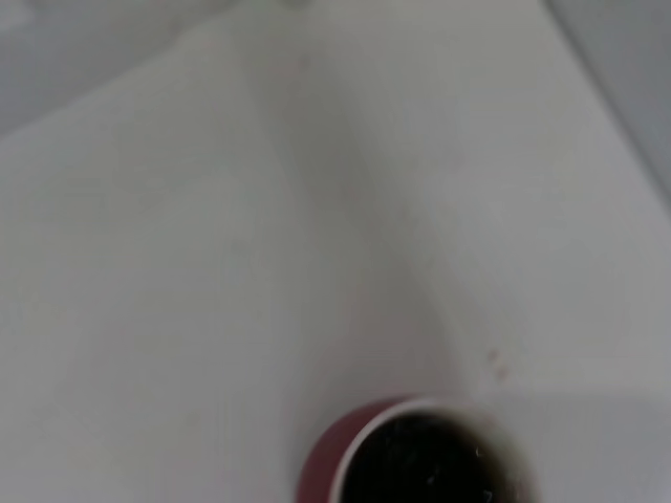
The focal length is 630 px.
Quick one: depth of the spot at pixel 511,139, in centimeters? About 38.4 cm from the camera.
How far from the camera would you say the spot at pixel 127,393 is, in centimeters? Somewhere near 30.1 cm.
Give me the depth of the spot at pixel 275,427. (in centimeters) Approximately 30.6 cm.
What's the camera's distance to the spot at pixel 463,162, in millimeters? 374 mm or so.
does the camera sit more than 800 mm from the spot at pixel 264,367 No.
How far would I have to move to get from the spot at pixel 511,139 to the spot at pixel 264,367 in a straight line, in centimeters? That's roughly 20.0 cm.
